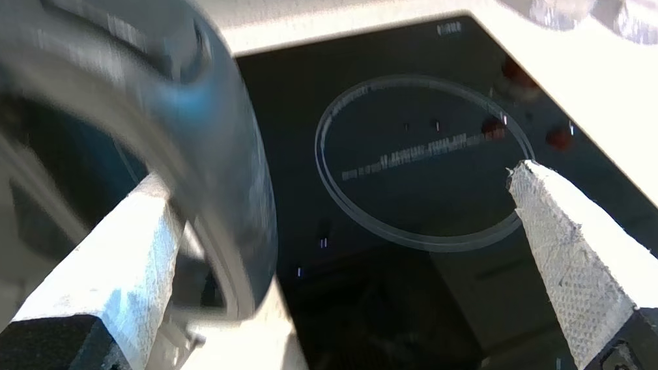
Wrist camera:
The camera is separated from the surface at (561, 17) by 51.7 cm.
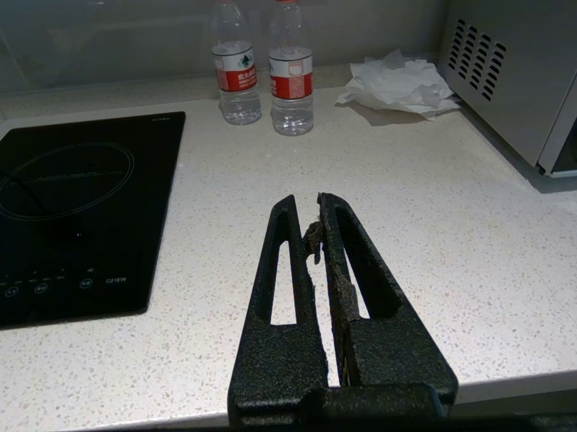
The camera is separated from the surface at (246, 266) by 42.6 cm.
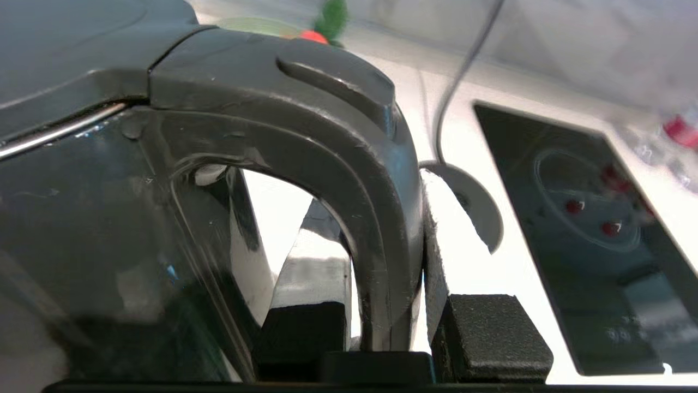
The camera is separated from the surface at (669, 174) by 73.1 cm.
